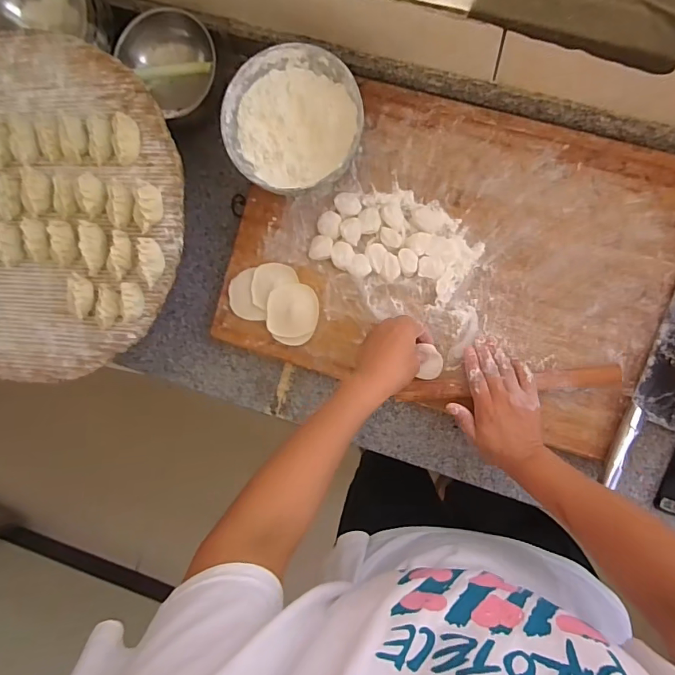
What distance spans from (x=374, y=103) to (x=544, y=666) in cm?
64.1

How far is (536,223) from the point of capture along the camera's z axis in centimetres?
58.0

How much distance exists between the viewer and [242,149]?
0.615 metres

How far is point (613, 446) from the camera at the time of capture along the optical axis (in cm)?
53.5

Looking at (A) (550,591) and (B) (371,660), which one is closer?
(B) (371,660)

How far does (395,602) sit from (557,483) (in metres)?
0.239

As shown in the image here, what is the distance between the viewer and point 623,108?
1.844ft

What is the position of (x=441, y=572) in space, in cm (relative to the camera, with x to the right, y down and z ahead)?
(9.0, 20.2, 36.8)

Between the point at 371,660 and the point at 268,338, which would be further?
the point at 268,338

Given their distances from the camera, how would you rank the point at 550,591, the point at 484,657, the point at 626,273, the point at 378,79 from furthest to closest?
the point at 378,79 > the point at 626,273 > the point at 550,591 > the point at 484,657

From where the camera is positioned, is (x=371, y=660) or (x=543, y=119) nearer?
(x=371, y=660)

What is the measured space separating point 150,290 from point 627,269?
58.3 centimetres

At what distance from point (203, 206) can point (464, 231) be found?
1.227 feet

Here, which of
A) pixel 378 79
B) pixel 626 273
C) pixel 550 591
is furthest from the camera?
pixel 378 79

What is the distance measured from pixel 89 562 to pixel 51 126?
5.909 feet

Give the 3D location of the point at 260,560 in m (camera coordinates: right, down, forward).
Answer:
(-0.069, 0.204, 0.406)

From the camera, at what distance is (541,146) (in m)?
0.585

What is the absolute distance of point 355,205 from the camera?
625 millimetres

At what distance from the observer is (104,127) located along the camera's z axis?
577 millimetres

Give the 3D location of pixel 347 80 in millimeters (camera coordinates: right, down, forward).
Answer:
(17, -304, 582)

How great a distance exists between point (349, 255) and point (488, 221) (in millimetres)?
186

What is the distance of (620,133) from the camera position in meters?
0.556

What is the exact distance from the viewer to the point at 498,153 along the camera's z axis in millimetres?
598
